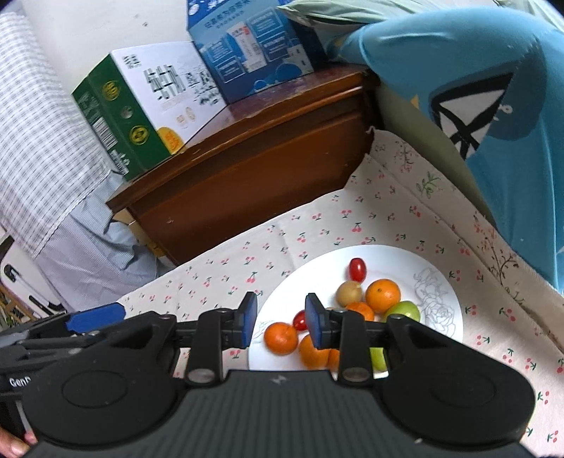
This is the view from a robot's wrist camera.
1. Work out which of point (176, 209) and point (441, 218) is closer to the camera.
Point (441, 218).
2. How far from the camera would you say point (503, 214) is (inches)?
About 5.3 inches.
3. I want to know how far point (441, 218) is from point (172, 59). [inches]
About 20.7 inches.
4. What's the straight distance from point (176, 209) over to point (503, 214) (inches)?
About 17.9 inches.
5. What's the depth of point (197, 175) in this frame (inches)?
About 15.6 inches.
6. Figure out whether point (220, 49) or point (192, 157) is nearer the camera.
Point (192, 157).
